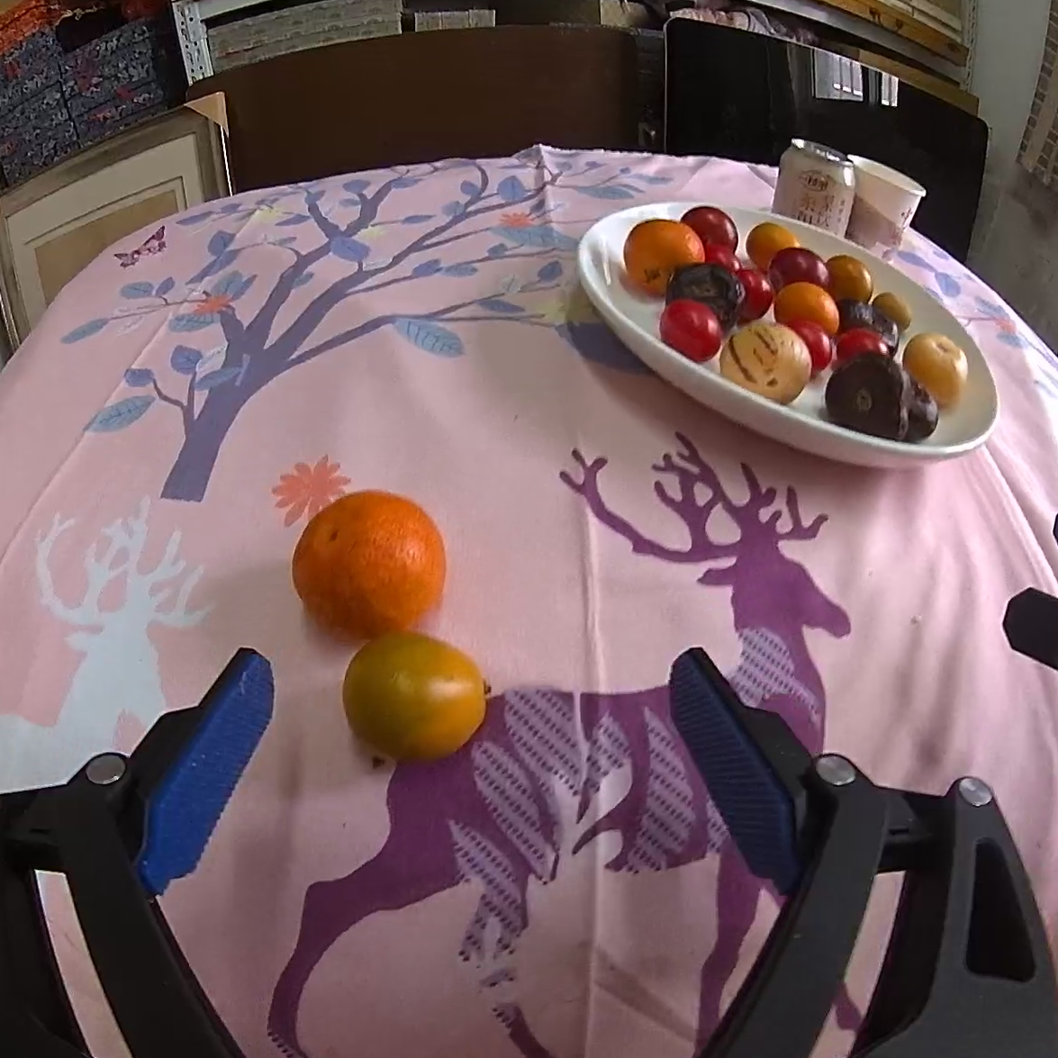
Suppose the gripper picks items starting from the bottom of the frame and working up. Which of the yellow-green fruit at (414, 698) or the red tomato at (690, 329) does it pick second?
The red tomato
To separate the orange at (369, 564) from the red tomato at (690, 329) by inserting the gripper between them, on which side of the red tomato at (690, 329) does it enter in the image, left or right?
Left
Which side of the yellow-green fruit at (414, 698), right or left from the camera's view, is nearer to the red tomato at (690, 329) for a hand to reach in?
Right
If a robot cleared objects in order of distance from the camera, nearest first, would the yellow-green fruit at (414, 698) be cleared before the red tomato at (690, 329)?
Yes
If the robot grabbed at the view's centre and missed the orange at (369, 564), which way should the next attempt move, left or right?
Left
